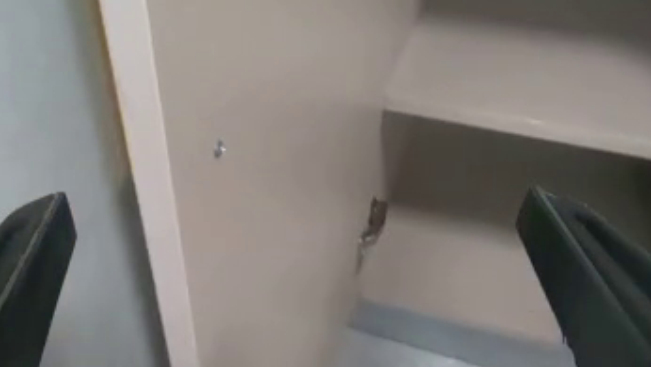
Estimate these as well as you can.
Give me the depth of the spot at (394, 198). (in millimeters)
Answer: 928 millimeters
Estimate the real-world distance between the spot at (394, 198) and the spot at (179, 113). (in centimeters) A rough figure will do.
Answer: 71 centimeters
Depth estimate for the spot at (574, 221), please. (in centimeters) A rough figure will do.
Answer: 12 centimeters
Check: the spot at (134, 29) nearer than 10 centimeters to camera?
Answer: no
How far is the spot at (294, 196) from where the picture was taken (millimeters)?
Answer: 422 millimeters
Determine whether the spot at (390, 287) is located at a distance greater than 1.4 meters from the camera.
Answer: no
